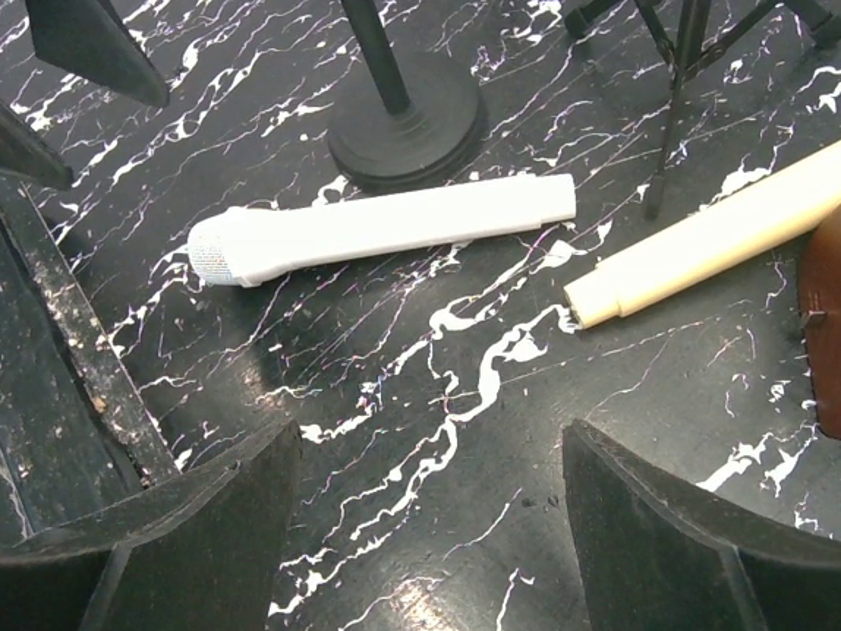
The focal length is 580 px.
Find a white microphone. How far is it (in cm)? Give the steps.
Position in the image: (246, 245)
Edge pixels: (188, 253), (575, 209)
Size in pixels = sqrt((575 - 188)^2 + (253 - 209)^2) = 389 px
Real size ≈ 23.2 cm
Depth = focal length * real size / size in pixels = 580 * 23.2 / 389 = 34.6 cm
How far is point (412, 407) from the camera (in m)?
0.322
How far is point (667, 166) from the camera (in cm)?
33.6
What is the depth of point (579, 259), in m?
0.329
